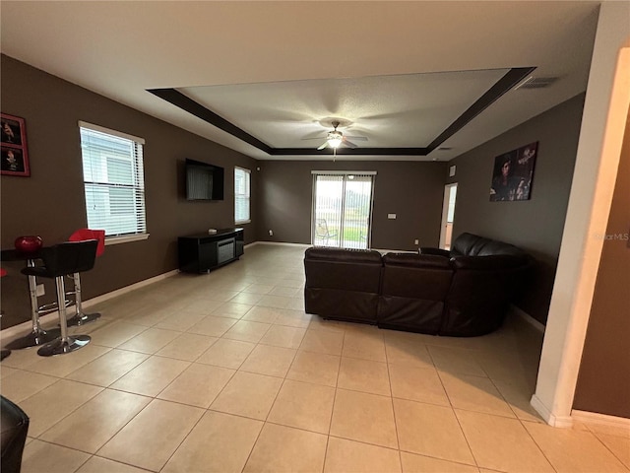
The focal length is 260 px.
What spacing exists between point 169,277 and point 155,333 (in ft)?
6.69

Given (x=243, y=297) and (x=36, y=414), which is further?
(x=243, y=297)

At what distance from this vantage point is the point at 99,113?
3193 mm

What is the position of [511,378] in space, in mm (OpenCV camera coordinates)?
(1615, 1170, 2113)

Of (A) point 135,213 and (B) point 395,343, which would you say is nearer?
(B) point 395,343

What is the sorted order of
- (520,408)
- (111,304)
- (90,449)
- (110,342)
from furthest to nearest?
(111,304), (110,342), (520,408), (90,449)

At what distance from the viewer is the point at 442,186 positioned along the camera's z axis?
6922 millimetres

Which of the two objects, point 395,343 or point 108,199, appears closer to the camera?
point 395,343

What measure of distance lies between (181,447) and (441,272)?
242cm

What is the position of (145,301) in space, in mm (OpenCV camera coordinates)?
(-2261, 859, 3422)

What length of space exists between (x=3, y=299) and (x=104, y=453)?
7.08ft

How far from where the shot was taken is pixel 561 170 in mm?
2834

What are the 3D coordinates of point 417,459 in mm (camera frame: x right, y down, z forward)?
(569, 1233, 1421)

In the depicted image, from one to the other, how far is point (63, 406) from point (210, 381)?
898mm

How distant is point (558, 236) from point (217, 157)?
5.88m

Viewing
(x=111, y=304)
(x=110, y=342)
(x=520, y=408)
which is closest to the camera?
(x=520, y=408)

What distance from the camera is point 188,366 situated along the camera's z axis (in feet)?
7.03

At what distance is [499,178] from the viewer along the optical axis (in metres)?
4.12

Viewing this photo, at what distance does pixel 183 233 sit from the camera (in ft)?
15.8

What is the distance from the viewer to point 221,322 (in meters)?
2.91

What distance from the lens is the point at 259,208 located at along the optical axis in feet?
26.3

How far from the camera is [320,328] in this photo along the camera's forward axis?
286 cm

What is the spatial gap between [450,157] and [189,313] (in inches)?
253
